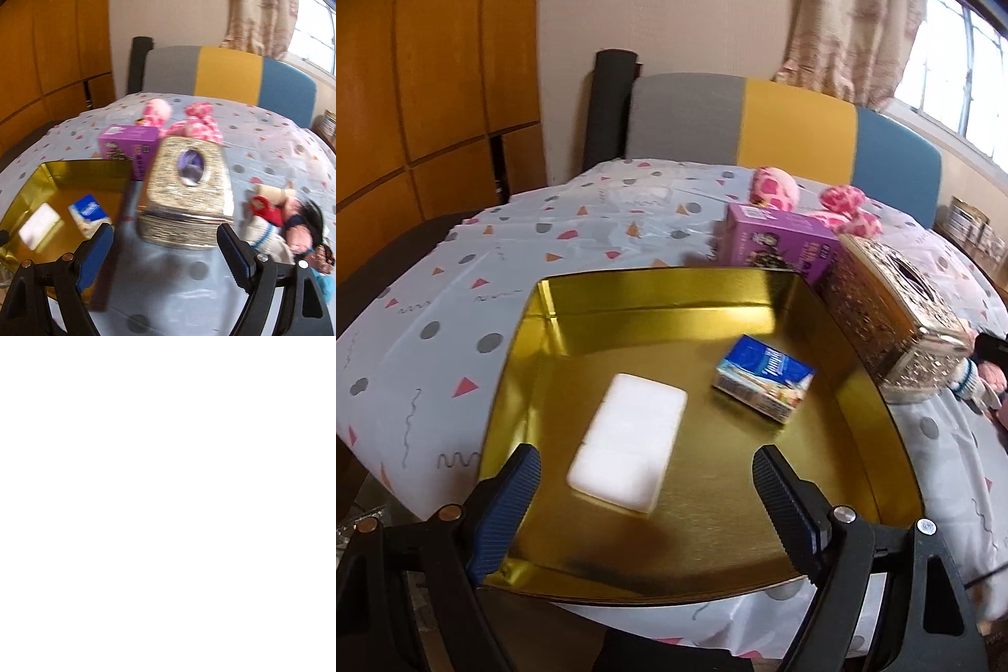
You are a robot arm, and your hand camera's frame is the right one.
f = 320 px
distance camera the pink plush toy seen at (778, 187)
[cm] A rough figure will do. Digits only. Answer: 35
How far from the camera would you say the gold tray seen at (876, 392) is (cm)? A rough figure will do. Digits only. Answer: 19
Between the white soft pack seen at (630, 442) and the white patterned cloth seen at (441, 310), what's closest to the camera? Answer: white soft pack
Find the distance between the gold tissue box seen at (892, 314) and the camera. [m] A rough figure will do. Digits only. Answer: 0.21
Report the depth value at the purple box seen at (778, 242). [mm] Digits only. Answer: 286
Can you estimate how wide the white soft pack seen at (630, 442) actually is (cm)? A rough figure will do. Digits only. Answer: 6
